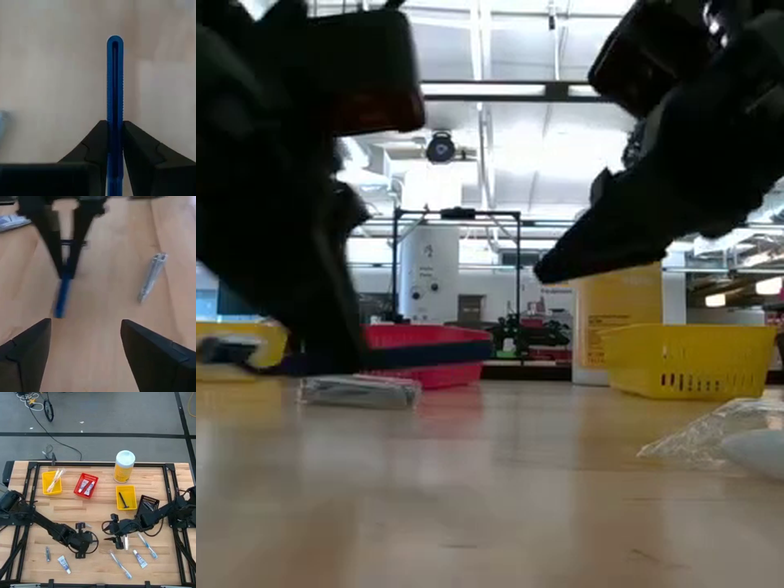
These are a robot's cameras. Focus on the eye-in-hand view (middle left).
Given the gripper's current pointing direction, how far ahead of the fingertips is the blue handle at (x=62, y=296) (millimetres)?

That'd be 65 mm.

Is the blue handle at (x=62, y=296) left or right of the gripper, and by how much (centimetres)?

It comes to 2.1 cm left.

